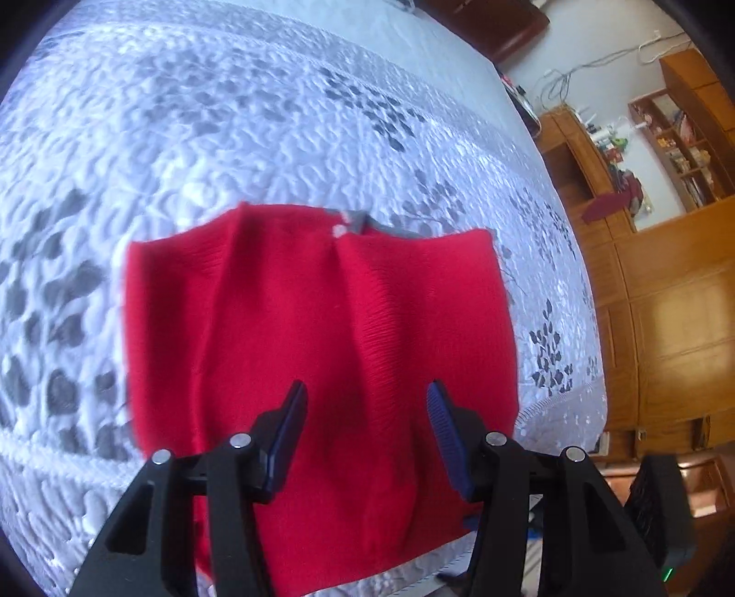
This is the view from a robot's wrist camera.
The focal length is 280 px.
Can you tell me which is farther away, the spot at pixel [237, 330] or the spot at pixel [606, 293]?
spot at pixel [606, 293]
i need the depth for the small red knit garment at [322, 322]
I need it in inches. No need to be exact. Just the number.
7
